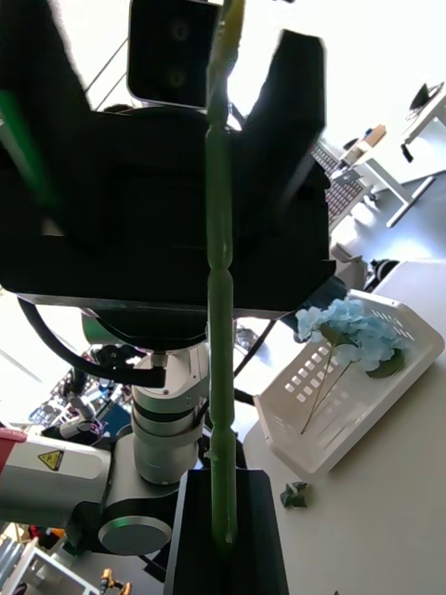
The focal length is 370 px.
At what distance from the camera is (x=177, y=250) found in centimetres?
11.7

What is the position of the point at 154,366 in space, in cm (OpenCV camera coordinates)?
(-3.5, 3.7, 20.1)

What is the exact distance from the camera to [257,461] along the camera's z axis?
93.1 cm

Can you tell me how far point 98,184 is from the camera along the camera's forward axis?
0.370 ft

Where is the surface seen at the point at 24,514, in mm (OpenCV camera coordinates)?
(-221, 246, 412)

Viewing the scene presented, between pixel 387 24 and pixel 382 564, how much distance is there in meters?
2.975

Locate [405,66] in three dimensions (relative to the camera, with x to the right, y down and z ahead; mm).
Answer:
(1300, -1616, 2509)

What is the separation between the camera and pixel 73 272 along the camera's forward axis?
0.373 feet

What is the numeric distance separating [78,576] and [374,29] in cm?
470.5

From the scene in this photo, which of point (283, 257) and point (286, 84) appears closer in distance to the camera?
point (286, 84)

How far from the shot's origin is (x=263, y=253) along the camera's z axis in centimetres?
12.3

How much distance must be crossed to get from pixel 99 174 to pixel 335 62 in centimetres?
357.5

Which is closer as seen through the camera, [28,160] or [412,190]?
[28,160]

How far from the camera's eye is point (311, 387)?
2.962 feet

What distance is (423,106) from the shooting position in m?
2.289

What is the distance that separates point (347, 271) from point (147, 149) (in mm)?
2054

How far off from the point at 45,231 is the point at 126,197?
0.028 meters

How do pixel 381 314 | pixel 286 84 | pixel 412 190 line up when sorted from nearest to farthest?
pixel 286 84
pixel 381 314
pixel 412 190

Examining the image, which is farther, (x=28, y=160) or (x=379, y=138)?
(x=379, y=138)

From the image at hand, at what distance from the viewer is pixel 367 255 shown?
333.5 cm

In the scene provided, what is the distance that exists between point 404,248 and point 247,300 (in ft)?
10.092

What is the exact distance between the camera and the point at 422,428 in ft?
1.918

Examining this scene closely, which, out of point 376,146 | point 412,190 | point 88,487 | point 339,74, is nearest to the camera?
point 88,487
